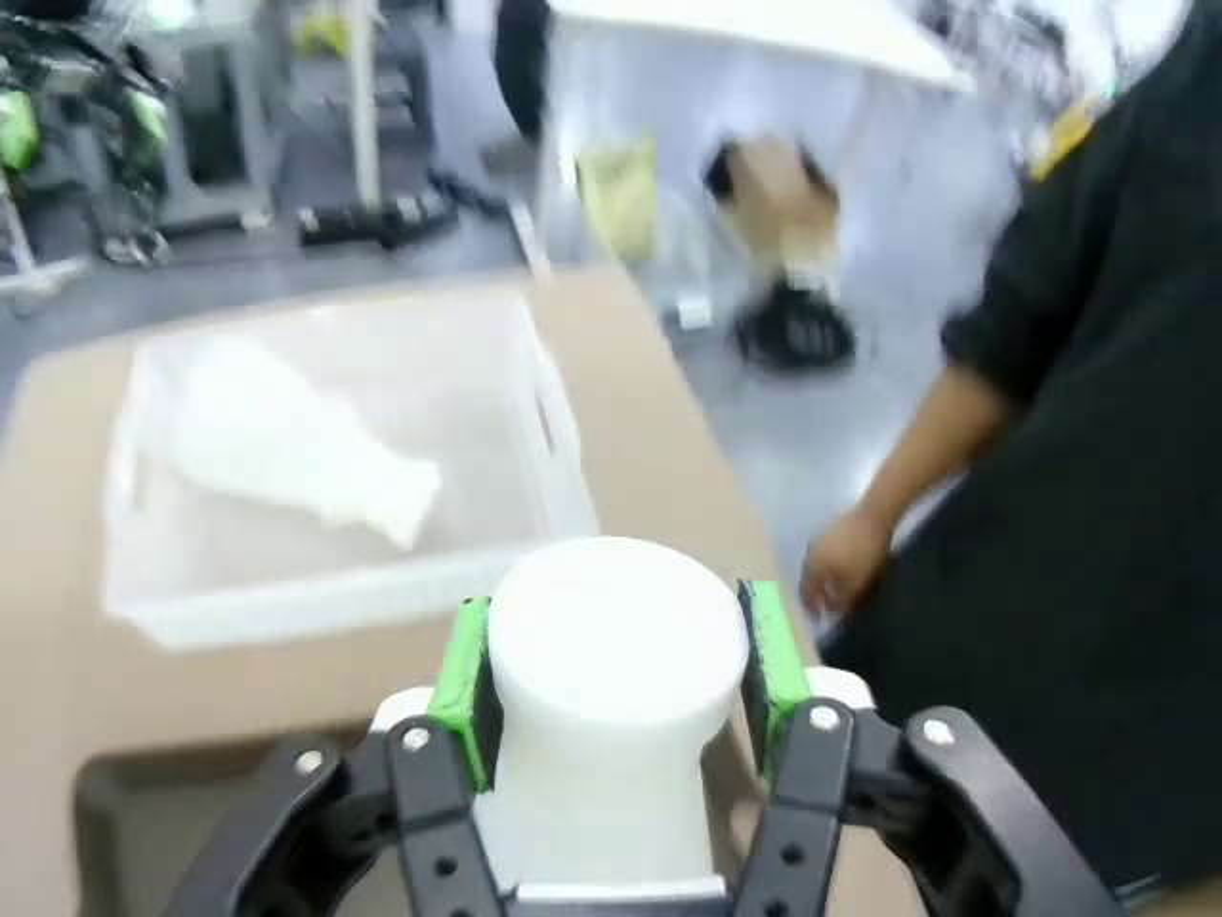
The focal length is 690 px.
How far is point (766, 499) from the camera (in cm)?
163.3
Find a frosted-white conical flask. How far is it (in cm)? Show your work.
Location: (617, 639)
Opposite edges: (504, 709), (724, 722)
Apparent size = sqrt((724 - 504)^2 + (722 - 709)^2) = 220 px
Physical size: about 4.1 cm
Distance from the camera = focal length * physical size / apparent size = 690 * 4.1 / 220 = 12.9 cm
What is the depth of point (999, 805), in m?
0.078
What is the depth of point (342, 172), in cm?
224.8
